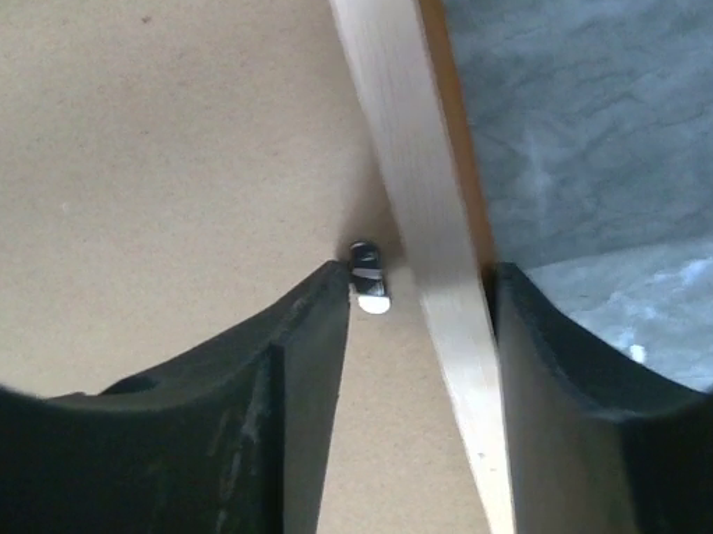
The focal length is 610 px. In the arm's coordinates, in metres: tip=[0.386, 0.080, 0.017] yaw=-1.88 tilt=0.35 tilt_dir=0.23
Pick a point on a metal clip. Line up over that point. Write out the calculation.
Metal clip: pixel (366, 278)
Where the gripper would land: (420, 272)
Gap right in the picture ≈ -0.015 m
Gap up in the picture ≈ -0.004 m
Picture right, in the arm's axes = (cos(yaw), sin(yaw)) = (cos(-1.88), sin(-1.88)) = (-0.304, -0.953)
Picture up, in the arm's axes = (-sin(yaw), cos(yaw)) = (0.953, -0.304)
Move = gap right · picture right + gap up · picture up = -0.015 · (-0.304, -0.953) + (-0.004) · (0.953, -0.304) = (0.001, 0.016) m
Target = tip + move = (0.386, 0.080) + (0.001, 0.016) = (0.387, 0.096) m
Length of the move = √(0.001² + 0.016²) = 0.016 m
Lined up already (within 0.02 m)? 0.016 < 0.02, so yes
